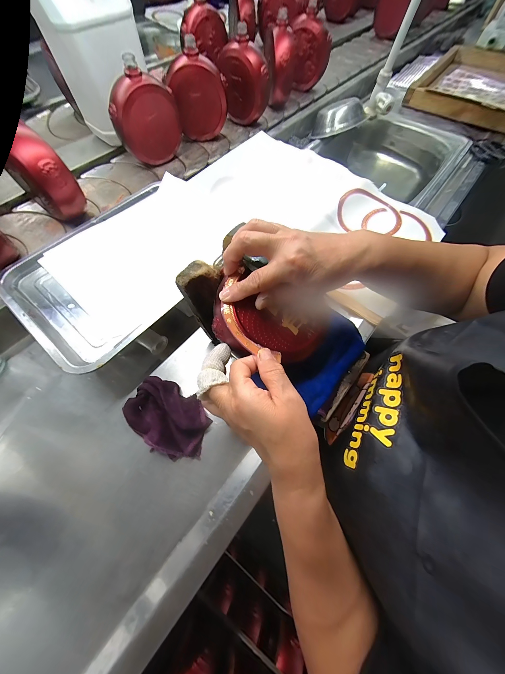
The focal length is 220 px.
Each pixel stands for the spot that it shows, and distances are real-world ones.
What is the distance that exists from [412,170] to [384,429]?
821mm

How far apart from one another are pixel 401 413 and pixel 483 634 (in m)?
0.13

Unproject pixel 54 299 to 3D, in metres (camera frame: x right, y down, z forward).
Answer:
(-0.304, -0.057, 0.343)

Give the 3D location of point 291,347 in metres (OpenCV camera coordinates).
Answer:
(0.043, 0.012, 0.249)

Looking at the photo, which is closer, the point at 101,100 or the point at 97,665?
the point at 97,665

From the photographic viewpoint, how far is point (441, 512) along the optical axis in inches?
5.95

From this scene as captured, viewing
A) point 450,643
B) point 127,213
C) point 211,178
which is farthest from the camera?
point 211,178

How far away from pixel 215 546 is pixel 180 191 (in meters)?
0.58

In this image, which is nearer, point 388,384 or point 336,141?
point 388,384

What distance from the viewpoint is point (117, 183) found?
1.655ft

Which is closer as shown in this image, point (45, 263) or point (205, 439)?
point (205, 439)

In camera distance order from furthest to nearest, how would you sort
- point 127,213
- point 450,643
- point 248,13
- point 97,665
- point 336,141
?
point 248,13 > point 336,141 > point 127,213 > point 97,665 > point 450,643

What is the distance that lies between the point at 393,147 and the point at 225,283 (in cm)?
90.3

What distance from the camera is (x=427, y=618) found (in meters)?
0.13

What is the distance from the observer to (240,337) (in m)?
0.23

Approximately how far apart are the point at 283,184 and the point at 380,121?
40.8 centimetres

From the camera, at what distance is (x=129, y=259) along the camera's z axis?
0.40 m

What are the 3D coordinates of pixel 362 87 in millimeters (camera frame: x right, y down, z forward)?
(404, -919, 824)

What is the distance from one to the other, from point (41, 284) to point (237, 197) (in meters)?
0.45

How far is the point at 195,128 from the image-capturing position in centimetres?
54.8

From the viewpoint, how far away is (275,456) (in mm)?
179

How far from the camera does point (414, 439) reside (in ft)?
0.64

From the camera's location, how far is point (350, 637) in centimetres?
18.0
